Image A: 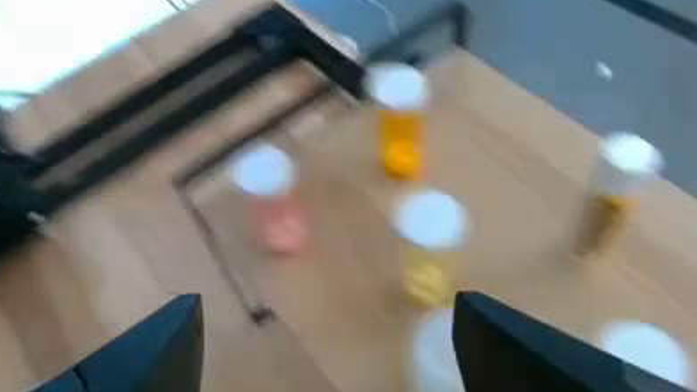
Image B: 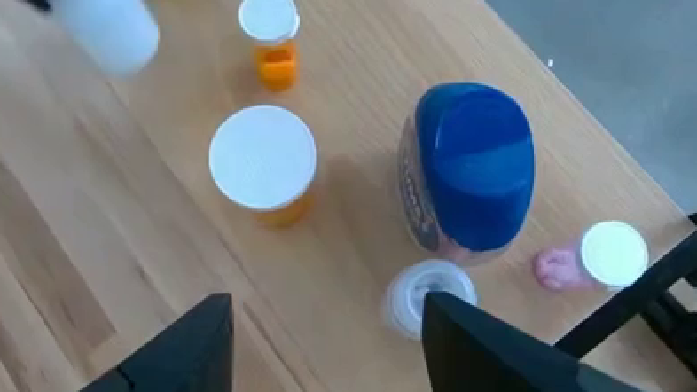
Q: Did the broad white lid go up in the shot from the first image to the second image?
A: no
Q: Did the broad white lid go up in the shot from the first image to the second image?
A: no
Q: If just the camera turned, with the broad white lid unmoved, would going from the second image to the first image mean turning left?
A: no
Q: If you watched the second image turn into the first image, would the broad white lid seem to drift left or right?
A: left
